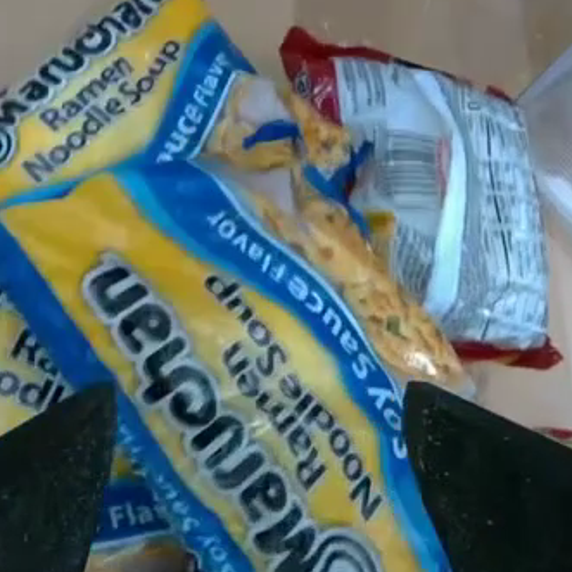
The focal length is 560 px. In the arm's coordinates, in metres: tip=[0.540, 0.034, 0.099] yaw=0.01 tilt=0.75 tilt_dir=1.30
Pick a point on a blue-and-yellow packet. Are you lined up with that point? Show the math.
Blue-and-yellow packet: at (235, 384)
Going straight down, the gripper lands at: (226, 420)
Offset right in the image ≈ 0.003 m
Offset up in the image ≈ 0.009 m
Image right, in the arm's axes = (cos(yaw), sin(yaw)) = (cos(0.01), sin(0.01)) = (1.000, 0.010)
Image up, in the arm's axes = (-sin(yaw), cos(yaw)) = (-0.010, 1.000)
Move = offset right × image right + offset up × image up = 0.003 × (1.000, 0.010) + 0.009 × (-0.010, 1.000) = (0.003, 0.009) m
New position = tip + move = (0.540, 0.034) + (0.003, 0.009) = (0.543, 0.043) m
Distance to move = √(0.003² + 0.009²) = 0.009 m
Lined up (within 0.02 m)? 0.009 < 0.02, so yes
